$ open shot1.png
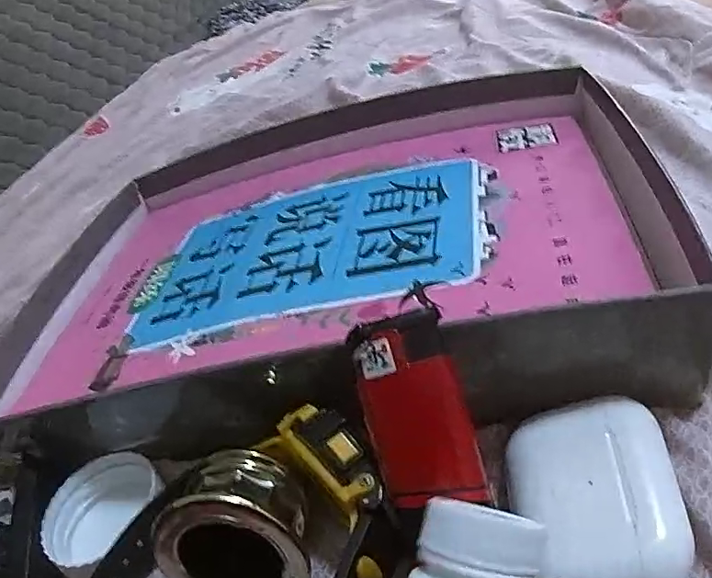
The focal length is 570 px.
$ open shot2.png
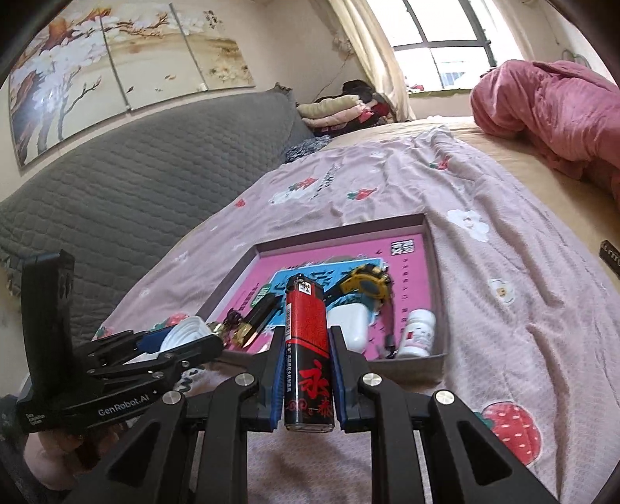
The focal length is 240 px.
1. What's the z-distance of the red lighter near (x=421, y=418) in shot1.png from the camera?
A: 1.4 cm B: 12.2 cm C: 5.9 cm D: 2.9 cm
B
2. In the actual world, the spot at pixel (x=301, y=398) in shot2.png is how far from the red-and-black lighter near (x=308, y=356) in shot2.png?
1.9 cm
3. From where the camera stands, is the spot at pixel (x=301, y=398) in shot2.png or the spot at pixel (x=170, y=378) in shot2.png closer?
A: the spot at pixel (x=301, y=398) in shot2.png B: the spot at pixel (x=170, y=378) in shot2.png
A
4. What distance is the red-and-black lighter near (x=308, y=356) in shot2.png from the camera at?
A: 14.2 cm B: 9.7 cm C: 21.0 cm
B
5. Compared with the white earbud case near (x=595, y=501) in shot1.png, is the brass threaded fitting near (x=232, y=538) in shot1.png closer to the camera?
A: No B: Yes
A
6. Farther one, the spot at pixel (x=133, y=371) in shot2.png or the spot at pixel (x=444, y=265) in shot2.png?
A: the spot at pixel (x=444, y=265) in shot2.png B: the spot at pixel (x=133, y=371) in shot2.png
A
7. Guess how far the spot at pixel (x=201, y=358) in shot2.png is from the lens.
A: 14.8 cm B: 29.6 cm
A
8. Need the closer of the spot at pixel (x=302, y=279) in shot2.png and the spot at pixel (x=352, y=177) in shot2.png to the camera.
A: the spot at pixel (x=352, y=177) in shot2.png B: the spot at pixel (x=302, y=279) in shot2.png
B
